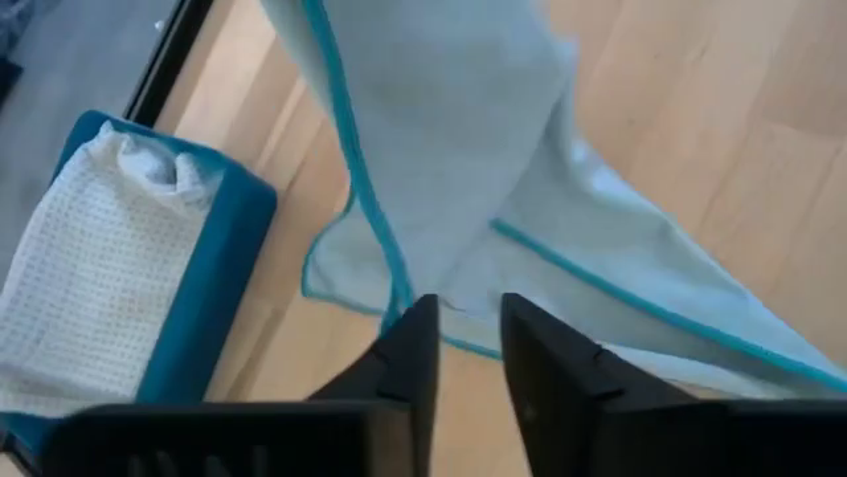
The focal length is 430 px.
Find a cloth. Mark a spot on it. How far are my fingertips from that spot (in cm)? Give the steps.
Where the fingertips would meet: at (467, 317), depth ≈ 11.0 cm
Cloth: at (119, 216), depth ≈ 32.6 cm
Ahead = object depth - fingertip depth = 32.6 - 11.0 = 21.6 cm
Right of the fingertips ≈ -24.7 cm
Down from the fingertips ≈ -3.9 cm
Total distance = √(ahead² + right² + down²) = √(21.6² + (-24.7)² + (-3.9)²) = 33.0 cm
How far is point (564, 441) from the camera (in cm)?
6.1
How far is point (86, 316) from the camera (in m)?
0.33
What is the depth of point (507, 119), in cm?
27.1
